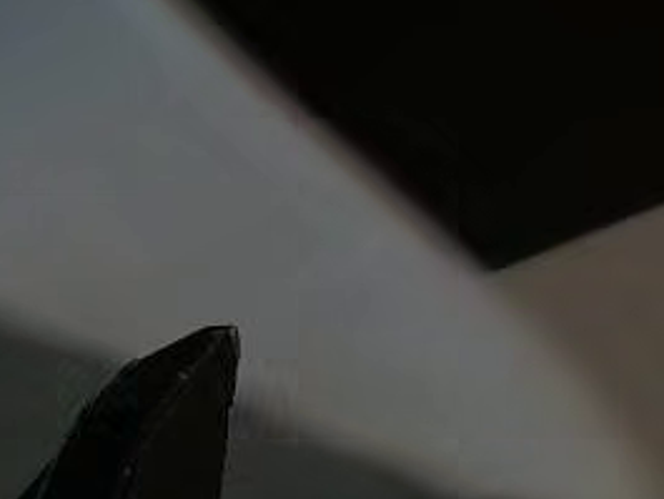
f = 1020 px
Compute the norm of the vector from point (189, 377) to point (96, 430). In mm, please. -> About 11 millimeters.
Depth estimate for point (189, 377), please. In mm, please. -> About 101 millimeters.
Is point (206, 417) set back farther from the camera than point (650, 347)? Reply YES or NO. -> NO.
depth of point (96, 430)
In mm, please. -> About 92 millimeters.
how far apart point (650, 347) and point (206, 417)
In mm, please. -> About 728 millimeters.
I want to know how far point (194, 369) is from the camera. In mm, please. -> About 103 millimeters.
